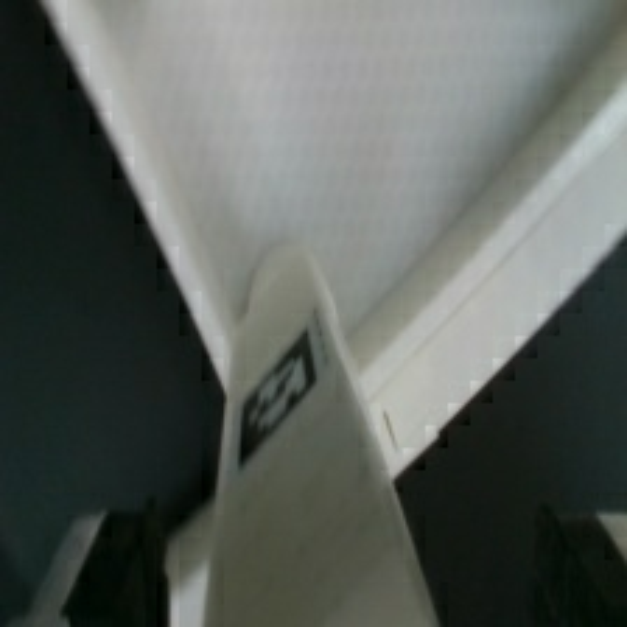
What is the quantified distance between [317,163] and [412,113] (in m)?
0.039

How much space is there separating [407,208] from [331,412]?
10.9cm

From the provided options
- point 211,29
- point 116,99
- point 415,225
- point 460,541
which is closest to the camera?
point 116,99

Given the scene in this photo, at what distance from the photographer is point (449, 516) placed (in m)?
0.208

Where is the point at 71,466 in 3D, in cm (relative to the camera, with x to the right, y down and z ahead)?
(-10.1, 3.6, 18.2)

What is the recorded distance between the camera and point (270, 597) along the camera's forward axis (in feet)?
0.210

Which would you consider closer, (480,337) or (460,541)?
(480,337)

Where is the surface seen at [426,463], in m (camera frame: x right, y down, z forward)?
(0.050, 0.040, 0.201)

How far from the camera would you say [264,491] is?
0.265ft

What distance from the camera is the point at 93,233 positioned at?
0.169 metres

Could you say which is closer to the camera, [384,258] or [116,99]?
[116,99]

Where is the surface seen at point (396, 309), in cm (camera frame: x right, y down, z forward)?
(3.0, 0.0, 17.1)

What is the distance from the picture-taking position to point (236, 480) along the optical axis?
0.296 feet

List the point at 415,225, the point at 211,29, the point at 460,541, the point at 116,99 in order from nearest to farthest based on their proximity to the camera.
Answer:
the point at 116,99
the point at 211,29
the point at 415,225
the point at 460,541

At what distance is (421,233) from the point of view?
0.181m

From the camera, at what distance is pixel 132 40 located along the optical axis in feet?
0.512

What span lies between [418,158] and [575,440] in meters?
0.112

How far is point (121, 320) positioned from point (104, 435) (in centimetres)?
2.9

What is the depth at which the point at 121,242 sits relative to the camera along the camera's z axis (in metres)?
0.170

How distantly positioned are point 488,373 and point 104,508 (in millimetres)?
159

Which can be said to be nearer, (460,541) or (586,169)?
(586,169)

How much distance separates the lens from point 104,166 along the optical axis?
165 millimetres

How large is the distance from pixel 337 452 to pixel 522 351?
153 millimetres
